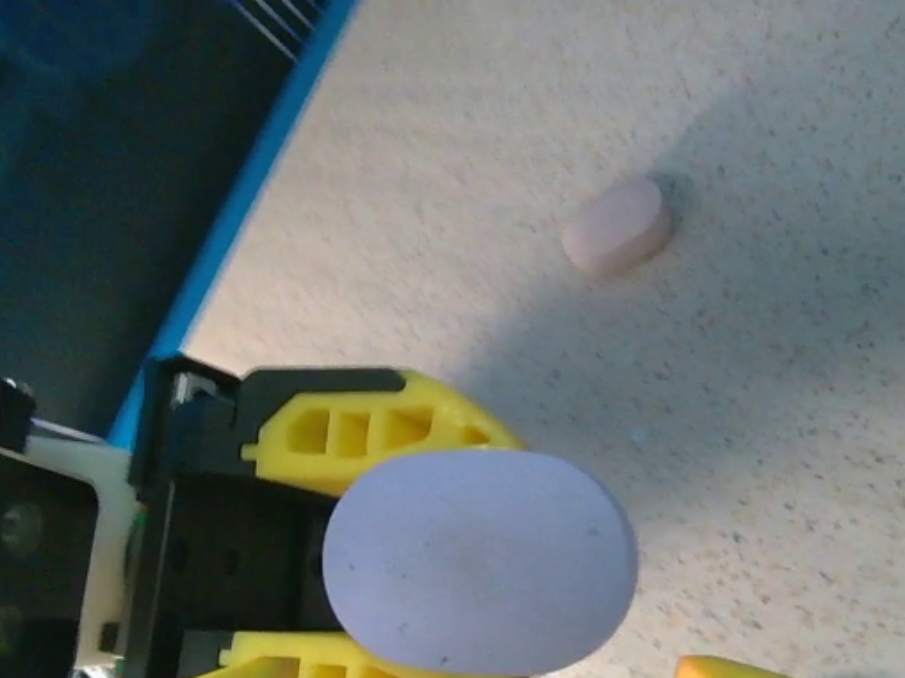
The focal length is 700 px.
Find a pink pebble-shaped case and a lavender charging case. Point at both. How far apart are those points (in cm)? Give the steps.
Pink pebble-shaped case: pixel (619, 228), depth: about 37.3 cm
Lavender charging case: pixel (478, 561), depth: about 12.4 cm
Offset across the image: about 15.3 cm
Depth offset = 37.3 - 12.4 = 24.9 cm
Straight-line distance = sqrt(offset across the image^2 + depth offset^2) = sqrt(15.3^2 + 24.9^2) = 29.2 cm
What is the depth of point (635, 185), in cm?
37.5
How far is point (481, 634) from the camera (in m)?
0.124
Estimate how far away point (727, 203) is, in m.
0.368
